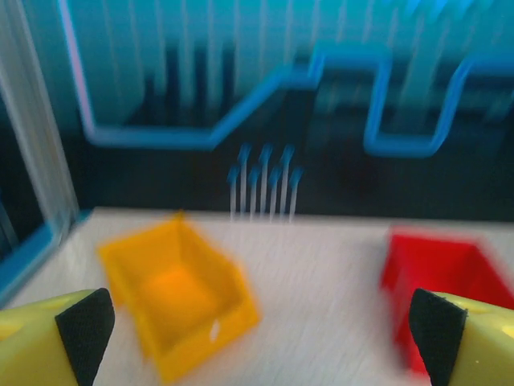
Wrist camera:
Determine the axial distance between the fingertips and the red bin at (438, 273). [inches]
10.3in.
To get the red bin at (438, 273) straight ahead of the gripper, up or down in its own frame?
Down.
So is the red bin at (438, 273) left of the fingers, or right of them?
Right!
